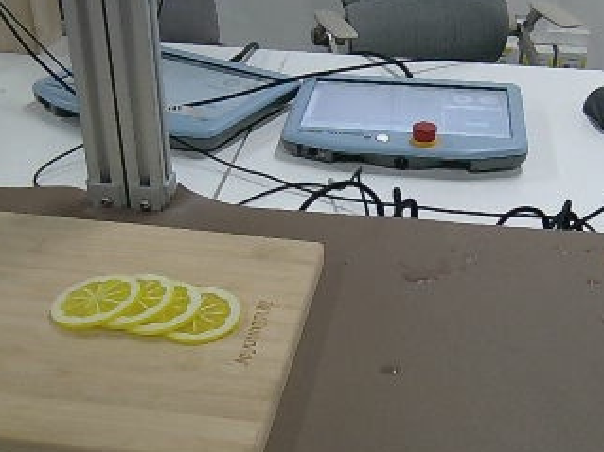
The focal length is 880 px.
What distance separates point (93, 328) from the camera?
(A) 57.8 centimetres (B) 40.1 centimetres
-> (A)
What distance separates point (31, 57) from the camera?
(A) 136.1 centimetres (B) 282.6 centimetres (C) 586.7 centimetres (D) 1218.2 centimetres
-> (A)
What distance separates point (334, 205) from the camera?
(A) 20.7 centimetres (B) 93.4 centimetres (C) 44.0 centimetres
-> (B)
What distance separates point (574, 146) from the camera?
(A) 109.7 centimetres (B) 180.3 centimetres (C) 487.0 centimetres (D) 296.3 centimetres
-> (A)
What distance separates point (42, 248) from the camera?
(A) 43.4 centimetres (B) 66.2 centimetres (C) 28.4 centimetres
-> (B)
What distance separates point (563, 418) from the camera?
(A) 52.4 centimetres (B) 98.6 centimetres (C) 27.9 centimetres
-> (A)
